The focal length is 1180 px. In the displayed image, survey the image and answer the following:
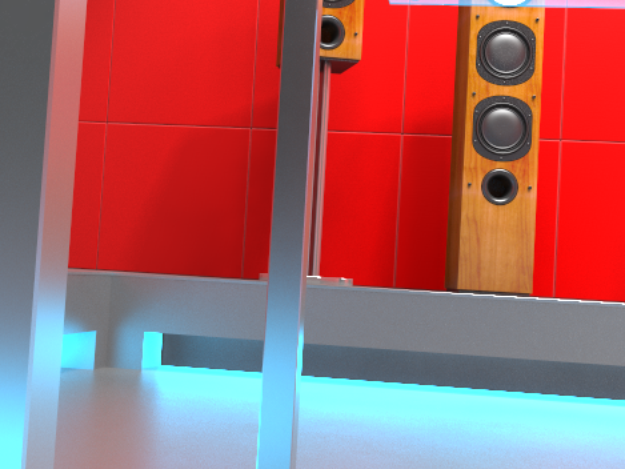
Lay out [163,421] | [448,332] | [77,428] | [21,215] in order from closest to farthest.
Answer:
[21,215] → [77,428] → [163,421] → [448,332]

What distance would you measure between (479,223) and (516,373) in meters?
0.41

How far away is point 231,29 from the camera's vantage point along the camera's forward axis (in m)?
3.93

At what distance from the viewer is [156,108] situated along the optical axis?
13.0 ft

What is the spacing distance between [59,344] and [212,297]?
2.76 metres

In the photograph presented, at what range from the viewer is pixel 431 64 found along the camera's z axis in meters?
3.84

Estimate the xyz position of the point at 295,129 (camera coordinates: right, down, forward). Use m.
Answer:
(-0.01, -0.08, 0.85)

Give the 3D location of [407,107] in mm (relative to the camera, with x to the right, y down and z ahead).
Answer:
(306, -414, 3843)

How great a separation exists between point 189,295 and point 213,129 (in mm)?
964

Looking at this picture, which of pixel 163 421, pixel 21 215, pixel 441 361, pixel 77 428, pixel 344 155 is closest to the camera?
pixel 21 215

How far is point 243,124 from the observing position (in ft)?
12.8

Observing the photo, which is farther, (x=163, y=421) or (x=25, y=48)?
(x=163, y=421)

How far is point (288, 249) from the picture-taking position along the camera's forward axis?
2.78ft

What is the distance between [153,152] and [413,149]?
34.2 inches

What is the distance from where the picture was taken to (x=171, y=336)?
3.31 m

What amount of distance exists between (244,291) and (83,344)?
438 millimetres

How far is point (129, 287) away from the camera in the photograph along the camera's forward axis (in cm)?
313

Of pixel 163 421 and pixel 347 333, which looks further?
pixel 347 333

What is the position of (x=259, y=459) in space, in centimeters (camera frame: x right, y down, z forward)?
(-4, 16, 84)

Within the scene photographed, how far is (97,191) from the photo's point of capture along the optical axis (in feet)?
13.0

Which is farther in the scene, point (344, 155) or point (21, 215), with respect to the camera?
point (344, 155)

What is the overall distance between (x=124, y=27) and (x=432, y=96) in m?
1.07

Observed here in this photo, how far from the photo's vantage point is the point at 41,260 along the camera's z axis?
0.33 meters
